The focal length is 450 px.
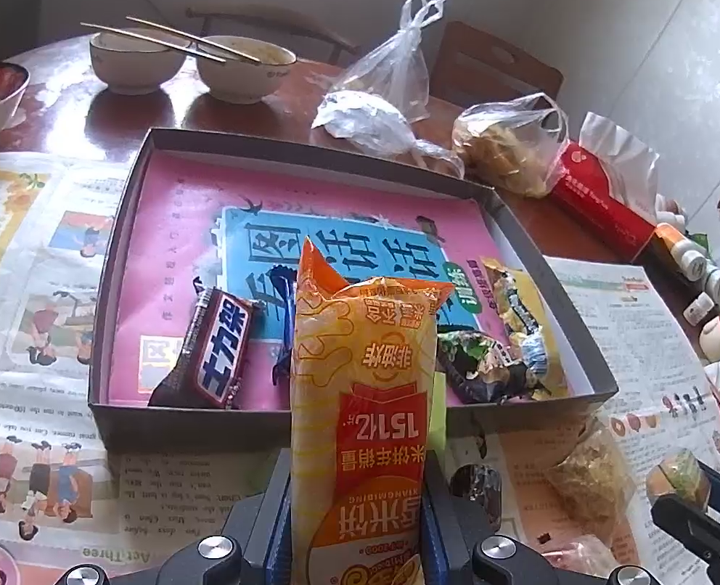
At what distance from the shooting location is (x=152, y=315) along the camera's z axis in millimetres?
211

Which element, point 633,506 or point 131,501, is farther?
point 633,506

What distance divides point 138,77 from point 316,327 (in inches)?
17.00

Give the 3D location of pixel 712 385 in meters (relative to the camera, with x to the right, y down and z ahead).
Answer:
(0.413, 0.094, 0.397)

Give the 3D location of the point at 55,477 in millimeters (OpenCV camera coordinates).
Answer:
(-128, 73, 144)

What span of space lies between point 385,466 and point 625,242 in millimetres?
580

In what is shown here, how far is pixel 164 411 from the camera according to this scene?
0.149m

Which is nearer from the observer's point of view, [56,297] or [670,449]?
[56,297]

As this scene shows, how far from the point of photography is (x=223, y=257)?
10.22 inches

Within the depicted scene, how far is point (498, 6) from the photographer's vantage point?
3.923 feet

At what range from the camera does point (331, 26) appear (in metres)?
1.166

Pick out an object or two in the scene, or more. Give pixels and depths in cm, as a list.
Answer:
- brown chocolate bar (218, 358): 18.8 cm
- long orange rice-cracker pack (363, 430): 8.9 cm
- dark shallow box (168, 430): 15.9 cm

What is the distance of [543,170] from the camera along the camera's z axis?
51.5 cm

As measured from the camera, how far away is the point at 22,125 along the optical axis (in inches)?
12.21

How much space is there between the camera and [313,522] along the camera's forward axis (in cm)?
8.1

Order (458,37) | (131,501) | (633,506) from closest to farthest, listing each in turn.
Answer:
(131,501), (633,506), (458,37)

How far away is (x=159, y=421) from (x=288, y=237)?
16.6cm

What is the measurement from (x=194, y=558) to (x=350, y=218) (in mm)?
285
